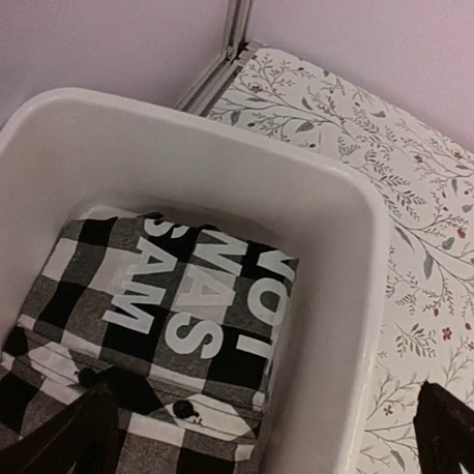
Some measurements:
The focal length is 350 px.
[request] For someone standing in front of the camera and facing it, is the cloth at pixel (164,300) to their left or right?
[reply] right
[request] If a printed copy of the photo were rotated by 180 degrees once, where would the cloth at pixel (164,300) be, right or left?
[reply] right
